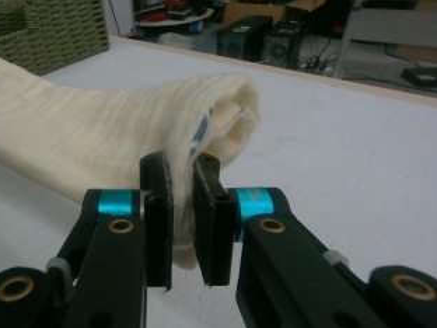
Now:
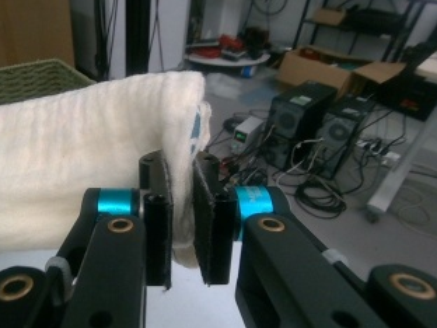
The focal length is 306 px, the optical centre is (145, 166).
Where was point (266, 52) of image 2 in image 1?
[210, 7]
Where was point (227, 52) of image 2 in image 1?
[173, 12]
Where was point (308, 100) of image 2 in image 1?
[248, 28]
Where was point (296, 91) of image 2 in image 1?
[237, 24]
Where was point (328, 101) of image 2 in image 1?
[266, 28]
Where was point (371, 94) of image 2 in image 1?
[307, 25]
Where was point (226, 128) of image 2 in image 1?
hidden
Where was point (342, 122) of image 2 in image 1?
[279, 41]
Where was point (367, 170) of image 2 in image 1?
hidden
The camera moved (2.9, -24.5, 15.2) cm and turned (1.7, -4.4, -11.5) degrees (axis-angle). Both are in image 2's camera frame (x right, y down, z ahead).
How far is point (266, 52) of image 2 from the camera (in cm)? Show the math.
Same point in image 1: (210, 7)
Lens distortion: small
Without the rotation = (210, 7) rotated by (-1.7, 4.4, 11.5) degrees = (264, 33)
Disparity in y = 33 - 52 = -19 px
Pixels from centre = 33 - 166 = -133 px
Depth = (focal length × move down - pixels from centre × move ahead) / disparity = (306 × (-24.5) - (-133) × 15.2) / (-19) = (-7497 - (-2021.6)) / (-19) = -5475.4 / (-19) = 288.2 cm
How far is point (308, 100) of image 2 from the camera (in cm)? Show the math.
Same point in image 1: (248, 28)
Lens distortion: small
Without the rotation = (248, 28) rotated by (-1.7, 4.4, 11.5) degrees = (299, 60)
Disparity in y = 60 - 100 = -40 px
Pixels from centre = 60 - 166 = -106 px
Depth = (focal length × move down - pixels from centre × move ahead) / disparity = (306 × (-24.5) - (-106) × 15.2) / (-40) = (-7497 - (-1611.2)) / (-40) = -5885.8 / (-40) = 147.1 cm
